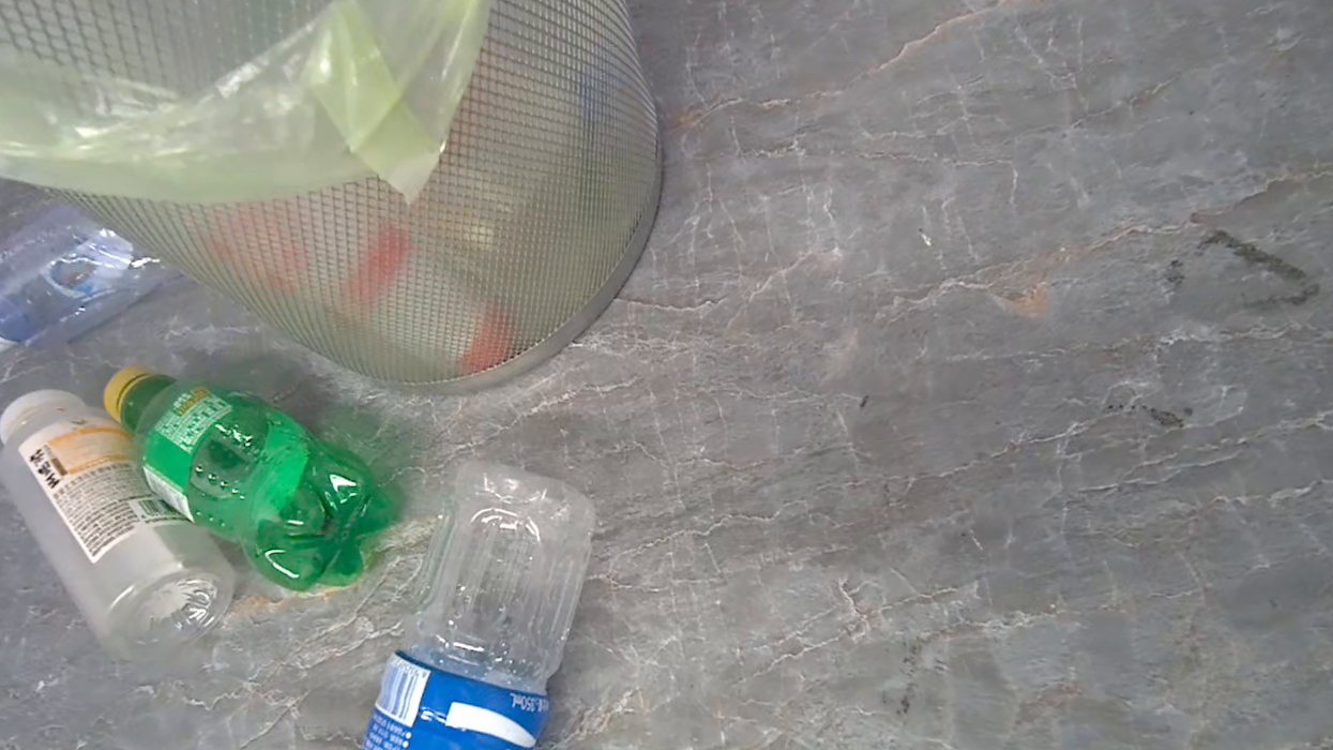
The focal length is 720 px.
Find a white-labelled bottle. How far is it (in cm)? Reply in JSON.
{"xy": [141, 567], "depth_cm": 31.7}
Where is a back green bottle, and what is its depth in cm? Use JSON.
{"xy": [277, 491], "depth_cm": 30.3}
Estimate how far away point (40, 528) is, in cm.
33.7
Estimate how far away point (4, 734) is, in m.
0.377
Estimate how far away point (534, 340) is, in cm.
33.3
